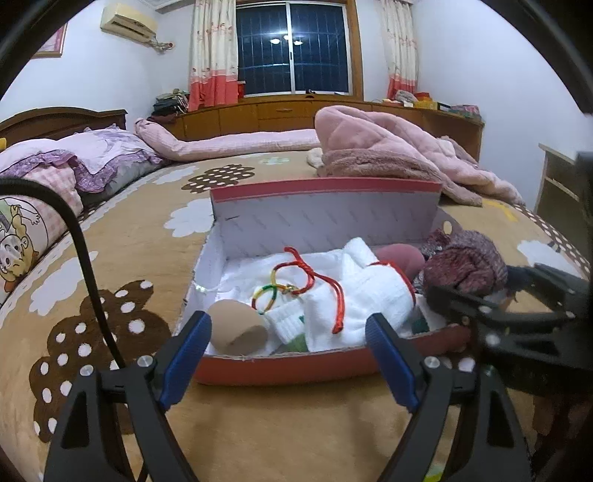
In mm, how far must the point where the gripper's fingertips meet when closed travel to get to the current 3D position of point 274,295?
38

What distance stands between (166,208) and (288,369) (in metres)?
0.484

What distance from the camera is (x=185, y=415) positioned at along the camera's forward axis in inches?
4.75

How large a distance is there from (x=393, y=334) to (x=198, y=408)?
0.140 meters

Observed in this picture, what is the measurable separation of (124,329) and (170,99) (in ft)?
8.713

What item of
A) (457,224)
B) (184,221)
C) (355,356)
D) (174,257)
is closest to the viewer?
(355,356)

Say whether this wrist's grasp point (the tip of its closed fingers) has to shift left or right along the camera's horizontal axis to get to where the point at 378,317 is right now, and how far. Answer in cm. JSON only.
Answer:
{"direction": "right", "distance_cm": 4.5}

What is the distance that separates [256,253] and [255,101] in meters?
2.196

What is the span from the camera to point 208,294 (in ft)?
0.651

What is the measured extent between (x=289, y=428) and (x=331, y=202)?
21.6 centimetres

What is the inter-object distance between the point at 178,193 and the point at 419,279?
590 mm

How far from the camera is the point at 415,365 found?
65 mm

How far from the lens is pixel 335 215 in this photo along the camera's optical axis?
0.251 meters

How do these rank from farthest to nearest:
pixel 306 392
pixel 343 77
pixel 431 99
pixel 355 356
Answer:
pixel 343 77 → pixel 431 99 → pixel 306 392 → pixel 355 356

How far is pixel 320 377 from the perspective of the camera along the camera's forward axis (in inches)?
5.19

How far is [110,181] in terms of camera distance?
1.992ft

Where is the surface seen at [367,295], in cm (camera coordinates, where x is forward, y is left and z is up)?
(13.5, -5.1, -2.6)

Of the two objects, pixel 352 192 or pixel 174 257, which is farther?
pixel 174 257

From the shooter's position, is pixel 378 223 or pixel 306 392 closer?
pixel 306 392

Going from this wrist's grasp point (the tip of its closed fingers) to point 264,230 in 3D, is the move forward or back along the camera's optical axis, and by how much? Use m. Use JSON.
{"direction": "forward", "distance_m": 0.125}

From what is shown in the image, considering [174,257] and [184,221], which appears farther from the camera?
[184,221]

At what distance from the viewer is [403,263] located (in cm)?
18.9

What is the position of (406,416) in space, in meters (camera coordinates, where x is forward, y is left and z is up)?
(0.109, -0.082, -0.112)

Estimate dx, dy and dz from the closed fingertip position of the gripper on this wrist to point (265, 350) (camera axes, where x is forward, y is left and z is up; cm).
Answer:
(1.1, 1.4, -3.0)

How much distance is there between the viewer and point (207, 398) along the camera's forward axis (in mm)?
134

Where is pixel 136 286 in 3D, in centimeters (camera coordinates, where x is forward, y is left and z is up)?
(25.0, 19.7, -4.3)

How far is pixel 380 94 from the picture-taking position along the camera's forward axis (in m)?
2.027
